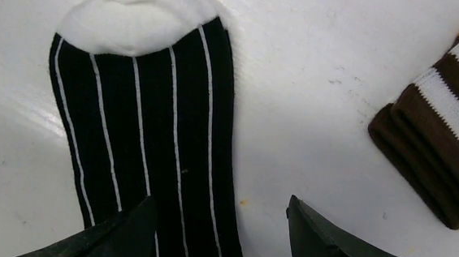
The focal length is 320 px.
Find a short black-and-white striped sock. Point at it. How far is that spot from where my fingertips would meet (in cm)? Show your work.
Where the fingertips would meet: pixel (221, 205), depth ≈ 14.9 cm
Short black-and-white striped sock: pixel (141, 62), depth ≈ 14.1 cm
Forward = object depth - fingertip depth = 14.1 - 14.9 = -0.8 cm
Right of the fingertips ≈ -3.5 cm
Down from the fingertips ≈ -6.4 cm
Total distance = sqrt(forward^2 + right^2 + down^2) = sqrt((-0.8)^2 + (-3.5)^2 + (-6.4)^2) = 7.3 cm
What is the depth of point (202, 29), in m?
0.135
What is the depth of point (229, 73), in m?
0.145
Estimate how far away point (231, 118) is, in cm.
15.0
